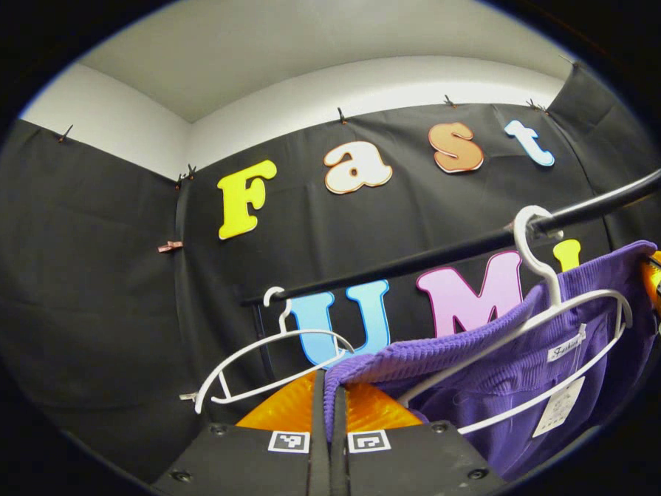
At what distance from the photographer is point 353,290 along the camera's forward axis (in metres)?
0.657

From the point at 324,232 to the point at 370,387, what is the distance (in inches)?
25.33

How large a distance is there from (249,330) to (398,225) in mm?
616

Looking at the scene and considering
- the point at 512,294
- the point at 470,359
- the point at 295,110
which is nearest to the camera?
the point at 470,359

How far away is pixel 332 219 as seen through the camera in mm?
740

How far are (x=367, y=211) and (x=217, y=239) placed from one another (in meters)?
0.567

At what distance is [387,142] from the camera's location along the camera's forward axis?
0.767m

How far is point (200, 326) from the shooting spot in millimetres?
766

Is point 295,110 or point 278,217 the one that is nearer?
point 278,217

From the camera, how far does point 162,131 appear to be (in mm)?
1134

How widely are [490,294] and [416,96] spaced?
1.015m

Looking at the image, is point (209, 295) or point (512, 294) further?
point (209, 295)

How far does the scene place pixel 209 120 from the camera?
1.259 metres

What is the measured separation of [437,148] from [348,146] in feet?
1.070

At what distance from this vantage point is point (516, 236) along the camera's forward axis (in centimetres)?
13.2

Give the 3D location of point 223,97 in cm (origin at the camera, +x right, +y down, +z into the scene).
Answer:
(-77.6, -126.8, 127.2)

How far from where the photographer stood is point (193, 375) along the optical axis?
711 mm

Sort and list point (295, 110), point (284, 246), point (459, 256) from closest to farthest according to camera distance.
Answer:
point (459, 256) < point (284, 246) < point (295, 110)

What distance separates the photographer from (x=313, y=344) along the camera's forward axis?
64.5cm

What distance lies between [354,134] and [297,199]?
14.64 inches

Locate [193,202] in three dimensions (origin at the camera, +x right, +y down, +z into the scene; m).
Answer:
(-0.620, -0.238, 0.925)

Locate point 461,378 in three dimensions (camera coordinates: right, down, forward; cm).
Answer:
(9.8, 10.8, 12.9)

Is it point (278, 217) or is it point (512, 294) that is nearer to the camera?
point (512, 294)
